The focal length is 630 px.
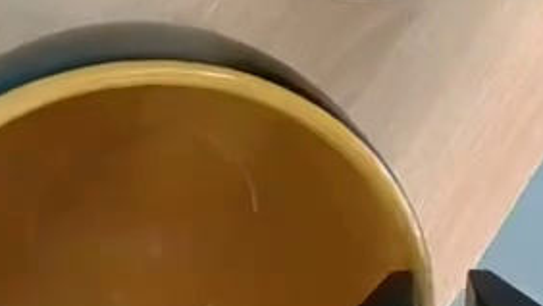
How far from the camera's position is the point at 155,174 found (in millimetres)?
145

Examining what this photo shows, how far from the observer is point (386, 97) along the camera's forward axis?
0.211 m

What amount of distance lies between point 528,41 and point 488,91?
25 millimetres

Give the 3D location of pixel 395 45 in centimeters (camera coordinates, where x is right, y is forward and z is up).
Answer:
(4.2, 21.0, 3.6)

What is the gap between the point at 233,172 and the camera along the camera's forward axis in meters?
0.143

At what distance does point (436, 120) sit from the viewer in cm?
21.6

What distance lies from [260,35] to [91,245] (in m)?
0.086

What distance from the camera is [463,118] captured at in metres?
0.218

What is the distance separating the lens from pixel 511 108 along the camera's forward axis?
0.223 meters

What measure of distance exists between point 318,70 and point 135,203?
8.3 cm

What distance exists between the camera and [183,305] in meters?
0.151

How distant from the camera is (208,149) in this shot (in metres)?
0.141

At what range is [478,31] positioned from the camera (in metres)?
0.217

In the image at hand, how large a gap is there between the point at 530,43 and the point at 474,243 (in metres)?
0.077

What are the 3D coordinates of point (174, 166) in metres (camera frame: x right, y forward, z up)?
(-0.020, 0.144, -0.003)

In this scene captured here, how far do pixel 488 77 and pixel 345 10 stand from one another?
5.8cm

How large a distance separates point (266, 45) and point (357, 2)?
1.31 inches

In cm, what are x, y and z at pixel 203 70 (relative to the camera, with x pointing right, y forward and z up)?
(-1.0, 9.7, 1.2)
